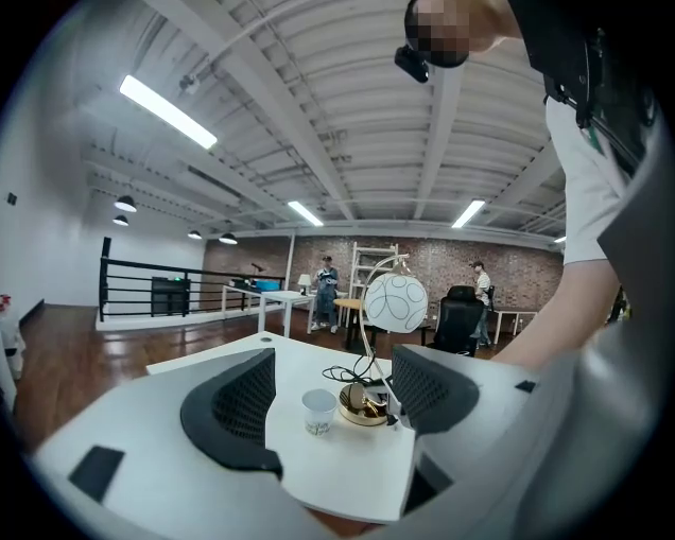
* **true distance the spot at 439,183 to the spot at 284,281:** 4.73m
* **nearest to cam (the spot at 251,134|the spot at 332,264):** the spot at 251,134
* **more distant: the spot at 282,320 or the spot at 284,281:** the spot at 284,281
